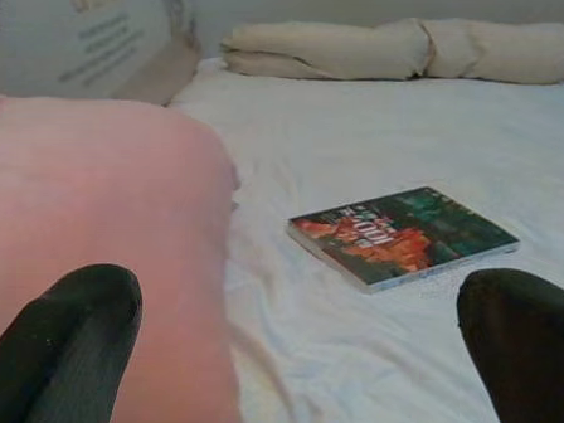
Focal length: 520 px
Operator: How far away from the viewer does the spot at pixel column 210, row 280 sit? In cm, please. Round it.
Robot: About 32 centimeters
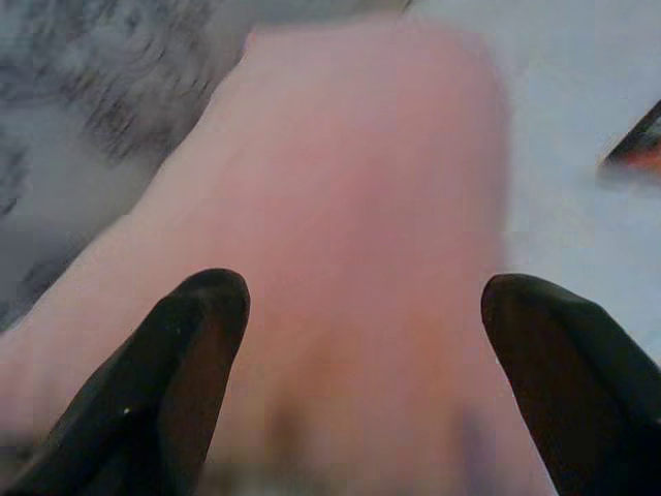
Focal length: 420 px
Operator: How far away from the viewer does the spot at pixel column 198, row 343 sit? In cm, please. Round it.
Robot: About 7 centimeters
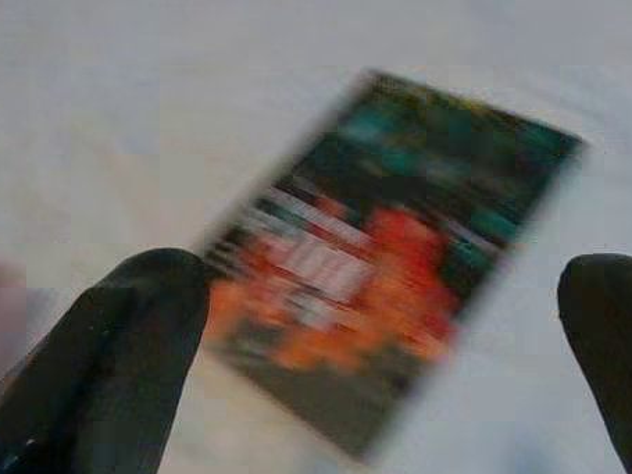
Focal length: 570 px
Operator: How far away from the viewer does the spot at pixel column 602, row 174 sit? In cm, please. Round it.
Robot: About 28 centimeters
